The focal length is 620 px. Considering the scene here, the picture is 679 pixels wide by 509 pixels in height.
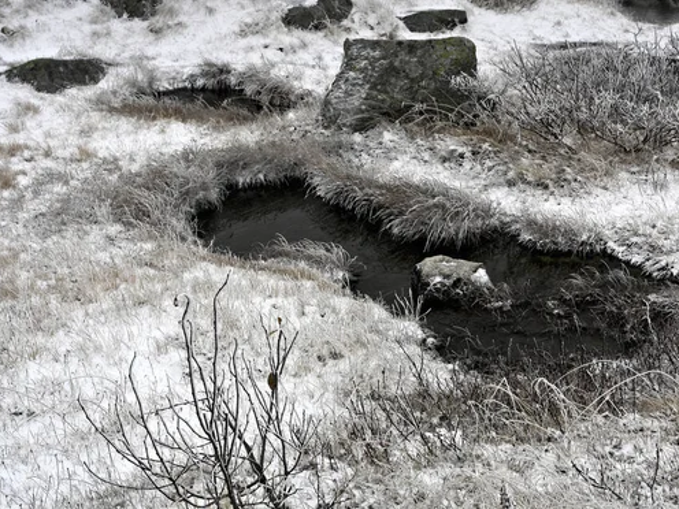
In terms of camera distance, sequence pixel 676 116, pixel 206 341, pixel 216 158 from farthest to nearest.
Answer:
pixel 216 158 → pixel 676 116 → pixel 206 341

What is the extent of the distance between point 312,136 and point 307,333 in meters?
5.68

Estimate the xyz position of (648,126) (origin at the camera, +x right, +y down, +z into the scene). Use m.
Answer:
(4.34, -1.80, 8.63)

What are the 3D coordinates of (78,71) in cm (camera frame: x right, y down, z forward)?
(-557, -391, 1337)

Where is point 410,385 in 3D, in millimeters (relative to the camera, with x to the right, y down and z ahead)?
(578, 1071, 5080)

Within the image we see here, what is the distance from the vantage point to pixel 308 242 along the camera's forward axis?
8306 millimetres

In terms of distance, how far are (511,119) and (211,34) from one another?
27.5ft

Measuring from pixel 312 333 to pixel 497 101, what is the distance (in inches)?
248

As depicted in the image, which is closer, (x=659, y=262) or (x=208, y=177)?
(x=659, y=262)

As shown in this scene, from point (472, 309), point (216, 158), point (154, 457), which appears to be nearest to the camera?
point (154, 457)

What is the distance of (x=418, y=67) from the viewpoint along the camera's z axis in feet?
35.2

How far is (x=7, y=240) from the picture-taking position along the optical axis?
8150 millimetres

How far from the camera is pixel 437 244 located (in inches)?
325

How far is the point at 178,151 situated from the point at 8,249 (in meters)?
3.59

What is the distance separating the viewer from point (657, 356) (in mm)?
4787

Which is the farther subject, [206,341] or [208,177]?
[208,177]

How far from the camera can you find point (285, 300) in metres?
6.47

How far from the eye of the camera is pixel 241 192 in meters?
10.2

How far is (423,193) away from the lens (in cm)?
891

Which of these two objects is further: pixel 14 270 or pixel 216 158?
pixel 216 158

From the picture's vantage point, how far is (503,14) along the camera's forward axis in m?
16.1

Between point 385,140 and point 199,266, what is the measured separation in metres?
4.50

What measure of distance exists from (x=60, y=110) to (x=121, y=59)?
2.67m
